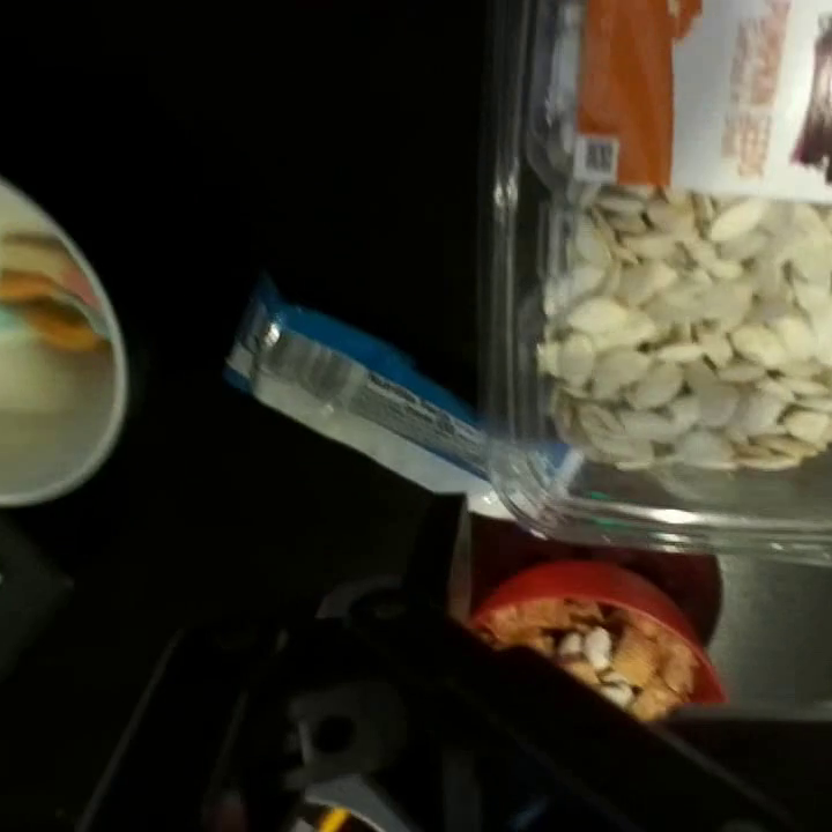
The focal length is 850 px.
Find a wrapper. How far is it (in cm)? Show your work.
Location: (362, 392)
Endpoints: (349, 446), (400, 353)
Span in pixels = √((400 − 349)² + (446 − 353)²) = 106 px
True span ≈ 4.2 cm
Distance = focal length × true span / span in pixels = 850 × 4.2 / 106 = 33.7 cm
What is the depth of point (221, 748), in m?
0.088
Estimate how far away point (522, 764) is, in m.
0.084
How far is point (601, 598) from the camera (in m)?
0.305
